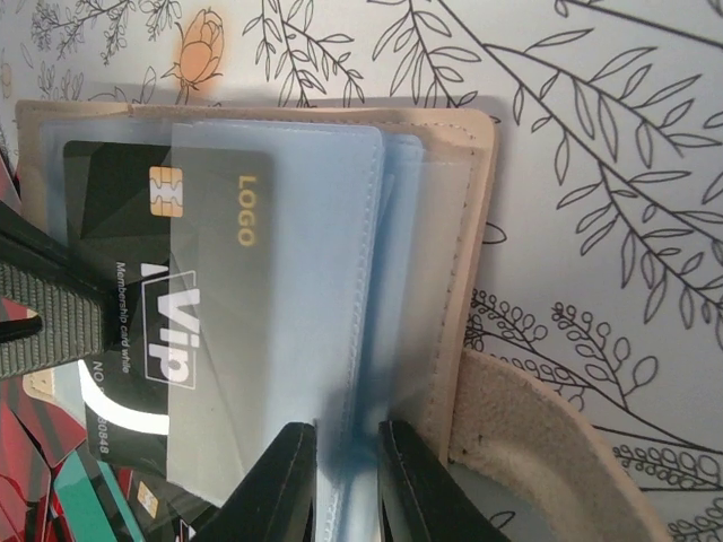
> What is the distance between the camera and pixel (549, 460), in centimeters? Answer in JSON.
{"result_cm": 8.0}
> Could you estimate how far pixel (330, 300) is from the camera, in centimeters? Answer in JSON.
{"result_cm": 9.5}
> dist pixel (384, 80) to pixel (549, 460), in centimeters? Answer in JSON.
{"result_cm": 7.4}
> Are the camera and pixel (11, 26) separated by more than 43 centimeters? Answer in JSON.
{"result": false}
